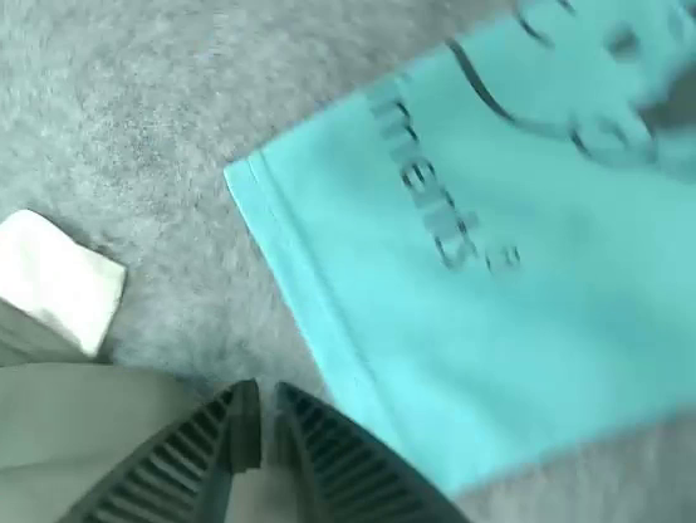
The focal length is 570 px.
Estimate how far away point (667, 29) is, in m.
0.186
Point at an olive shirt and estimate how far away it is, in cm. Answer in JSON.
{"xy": [6, 402], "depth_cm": 20.7}
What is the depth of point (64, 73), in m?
0.230
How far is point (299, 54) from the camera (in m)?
0.218
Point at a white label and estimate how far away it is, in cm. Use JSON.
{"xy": [44, 278], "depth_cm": 23.3}
